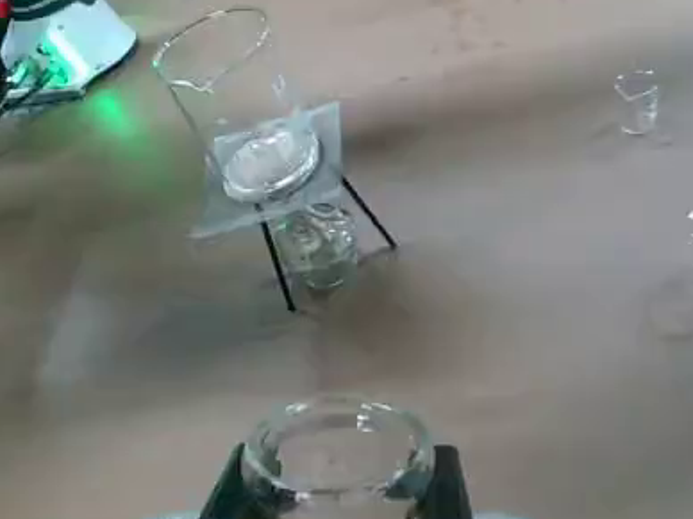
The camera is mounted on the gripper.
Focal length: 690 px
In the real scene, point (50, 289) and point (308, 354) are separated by 35cm, point to point.
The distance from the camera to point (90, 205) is 87cm.
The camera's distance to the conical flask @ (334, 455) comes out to 14cm.
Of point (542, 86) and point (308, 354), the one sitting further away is point (542, 86).
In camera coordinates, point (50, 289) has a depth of 78cm.
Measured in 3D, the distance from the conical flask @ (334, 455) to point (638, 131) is 59cm.
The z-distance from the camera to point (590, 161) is 64cm.
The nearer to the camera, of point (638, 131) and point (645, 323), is point (645, 323).
